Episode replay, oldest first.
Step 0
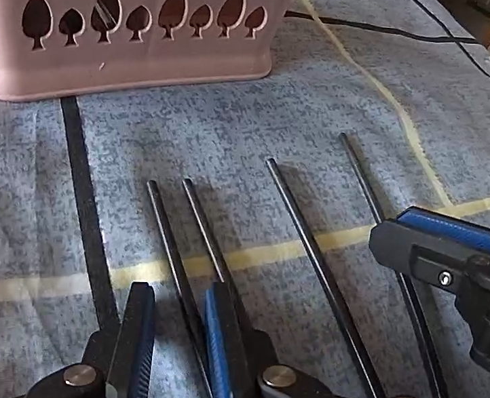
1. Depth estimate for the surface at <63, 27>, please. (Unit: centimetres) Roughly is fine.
14
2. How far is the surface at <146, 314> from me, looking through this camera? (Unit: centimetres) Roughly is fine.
10
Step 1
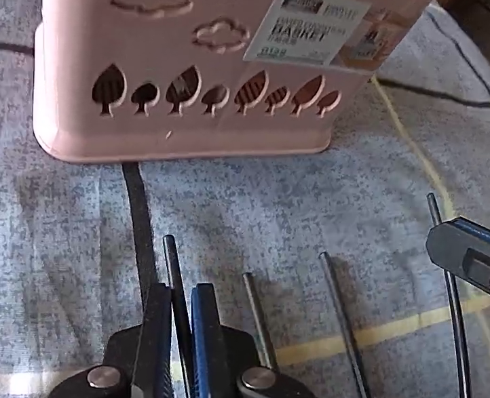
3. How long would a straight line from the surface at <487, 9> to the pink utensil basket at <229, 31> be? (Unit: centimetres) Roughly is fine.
363
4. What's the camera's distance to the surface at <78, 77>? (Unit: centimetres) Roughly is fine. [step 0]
16
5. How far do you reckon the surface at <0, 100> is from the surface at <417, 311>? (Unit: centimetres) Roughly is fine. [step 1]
21
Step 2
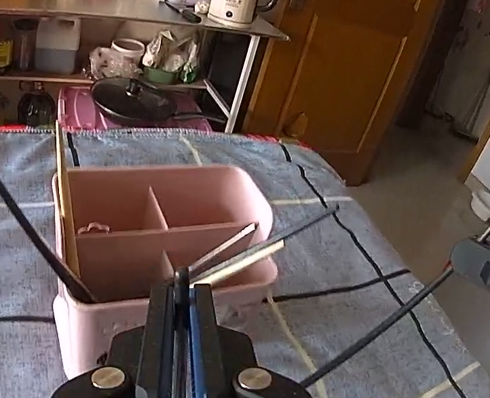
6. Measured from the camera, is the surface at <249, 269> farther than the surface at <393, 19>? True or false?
false
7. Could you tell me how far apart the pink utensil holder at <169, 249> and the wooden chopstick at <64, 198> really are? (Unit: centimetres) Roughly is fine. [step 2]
8
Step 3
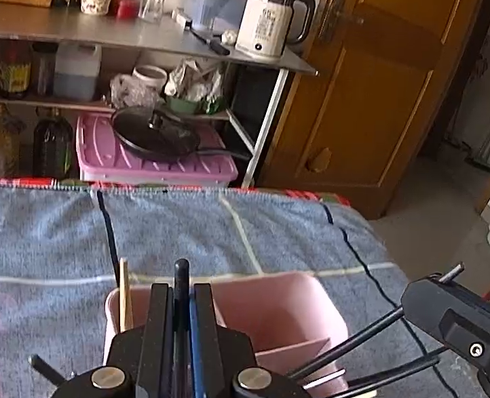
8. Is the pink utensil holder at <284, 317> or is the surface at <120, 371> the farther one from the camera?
pink utensil holder at <284, 317>
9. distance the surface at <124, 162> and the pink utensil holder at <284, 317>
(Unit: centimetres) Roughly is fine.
108
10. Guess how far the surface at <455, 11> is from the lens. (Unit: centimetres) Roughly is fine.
148
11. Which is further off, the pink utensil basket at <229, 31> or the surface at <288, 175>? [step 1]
surface at <288, 175>
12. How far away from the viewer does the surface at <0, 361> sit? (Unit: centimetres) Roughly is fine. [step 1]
11
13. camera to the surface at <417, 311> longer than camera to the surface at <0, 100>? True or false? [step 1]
true
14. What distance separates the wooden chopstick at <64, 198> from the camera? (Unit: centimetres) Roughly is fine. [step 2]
24
